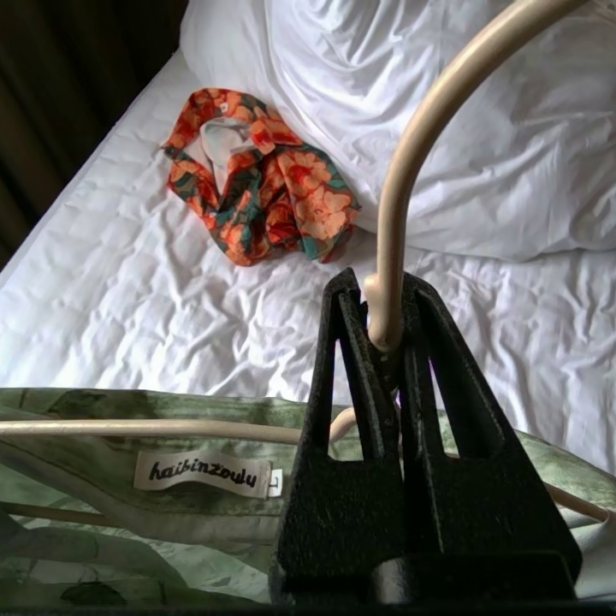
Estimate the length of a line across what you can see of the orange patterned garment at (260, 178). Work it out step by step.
True size ≈ 22.9 cm
Edge pixels: (211, 237), (296, 136)
Size in the image = √((296 − 211)² + (237 − 136)²) = 132 px
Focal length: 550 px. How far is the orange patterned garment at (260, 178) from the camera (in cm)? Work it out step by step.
Distance = focal length × true size ÷ size in the image = 550 × 22.9 ÷ 132 = 95.4 cm
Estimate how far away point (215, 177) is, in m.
1.006
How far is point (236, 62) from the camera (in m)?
1.044
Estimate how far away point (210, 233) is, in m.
0.972
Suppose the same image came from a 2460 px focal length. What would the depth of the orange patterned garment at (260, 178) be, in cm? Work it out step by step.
Distance = focal length × true size ÷ size in the image = 2460 × 22.9 ÷ 132 = 426.8 cm
